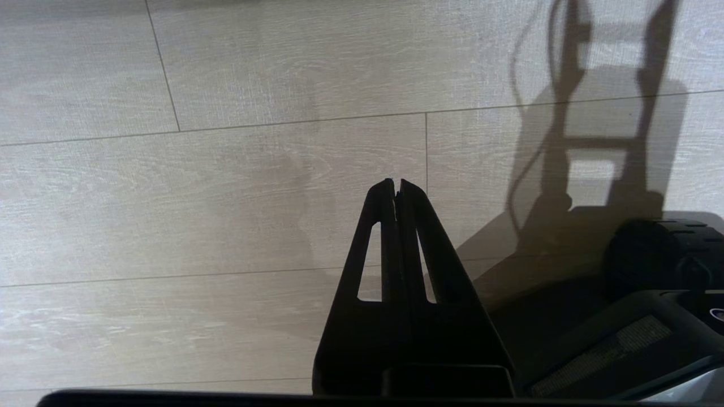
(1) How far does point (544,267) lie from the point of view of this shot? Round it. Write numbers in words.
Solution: nineteen inches
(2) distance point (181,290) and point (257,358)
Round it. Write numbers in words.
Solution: six inches
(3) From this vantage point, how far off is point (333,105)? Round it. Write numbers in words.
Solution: sixteen inches
